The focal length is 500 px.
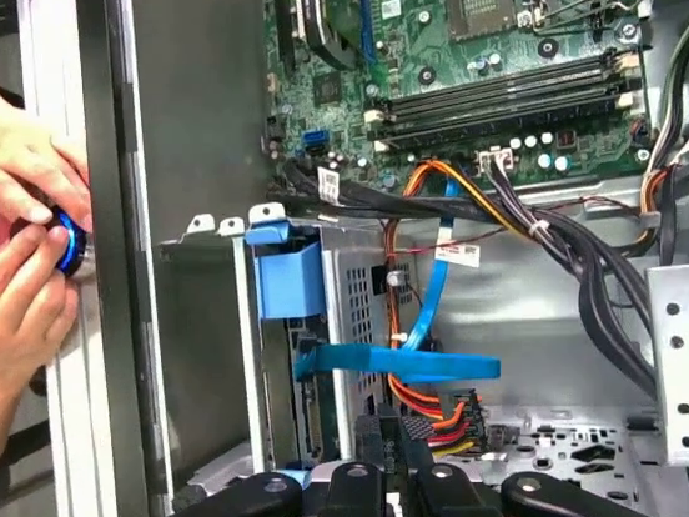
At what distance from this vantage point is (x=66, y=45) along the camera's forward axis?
48.2 cm

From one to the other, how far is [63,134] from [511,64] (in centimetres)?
40.9

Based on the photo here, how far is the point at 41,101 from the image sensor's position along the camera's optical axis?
499mm

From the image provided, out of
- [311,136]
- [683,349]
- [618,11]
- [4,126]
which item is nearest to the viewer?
[683,349]

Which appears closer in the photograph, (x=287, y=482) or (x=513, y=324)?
(x=287, y=482)

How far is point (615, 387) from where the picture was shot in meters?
0.296

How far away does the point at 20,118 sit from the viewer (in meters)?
0.466

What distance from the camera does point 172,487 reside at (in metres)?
0.219

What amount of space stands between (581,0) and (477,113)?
0.269 feet

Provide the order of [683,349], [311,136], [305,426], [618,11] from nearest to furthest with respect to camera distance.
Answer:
1. [683,349]
2. [305,426]
3. [618,11]
4. [311,136]

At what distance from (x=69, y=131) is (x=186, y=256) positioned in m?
0.314

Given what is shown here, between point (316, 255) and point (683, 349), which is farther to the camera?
point (316, 255)

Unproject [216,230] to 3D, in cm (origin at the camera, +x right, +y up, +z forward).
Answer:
(-5.7, 1.3, 22.1)

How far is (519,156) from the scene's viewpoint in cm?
29.7

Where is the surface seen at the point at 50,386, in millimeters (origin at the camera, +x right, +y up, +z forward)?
(-291, -127, 498)

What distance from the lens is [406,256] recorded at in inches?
12.39

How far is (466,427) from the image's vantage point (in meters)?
0.191

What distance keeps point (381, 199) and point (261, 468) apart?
5.61 inches

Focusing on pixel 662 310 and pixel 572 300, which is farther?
pixel 572 300

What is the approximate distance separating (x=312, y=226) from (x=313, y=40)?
13.0 centimetres

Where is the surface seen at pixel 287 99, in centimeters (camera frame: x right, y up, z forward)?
(-4.2, 11.7, 36.3)

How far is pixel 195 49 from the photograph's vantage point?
0.932 ft
